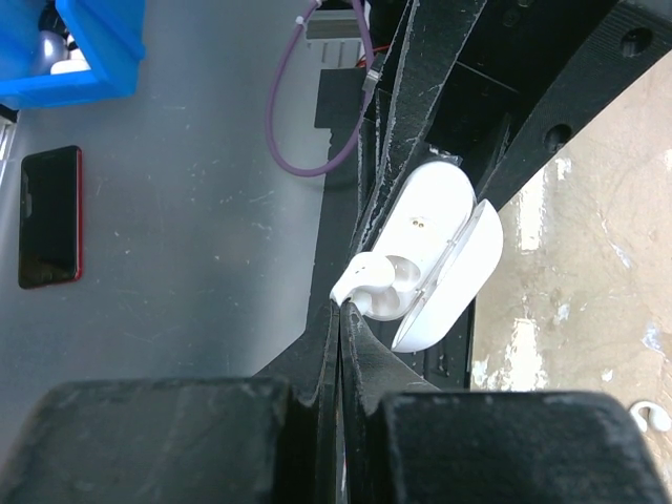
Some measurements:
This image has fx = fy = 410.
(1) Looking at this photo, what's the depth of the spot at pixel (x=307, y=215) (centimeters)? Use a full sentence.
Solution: Along the camera's viewing axis, the spot at pixel (x=307, y=215) is 40.4 cm out.
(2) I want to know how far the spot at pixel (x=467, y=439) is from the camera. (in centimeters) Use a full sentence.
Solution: Relative to the camera, the spot at pixel (x=467, y=439) sits at a depth of 3.1 cm.
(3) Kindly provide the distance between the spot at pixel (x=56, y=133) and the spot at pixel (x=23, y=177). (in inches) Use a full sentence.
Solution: Measured point to point, the spot at pixel (x=56, y=133) and the spot at pixel (x=23, y=177) are 2.5 in apart.
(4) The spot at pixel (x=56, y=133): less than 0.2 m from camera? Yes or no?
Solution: No
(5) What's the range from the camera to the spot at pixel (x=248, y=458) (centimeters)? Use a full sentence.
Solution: The range from the camera to the spot at pixel (x=248, y=458) is 3.1 cm.
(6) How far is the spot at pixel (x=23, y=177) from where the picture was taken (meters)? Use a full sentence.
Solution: Looking through the camera, the spot at pixel (x=23, y=177) is about 0.477 m away.
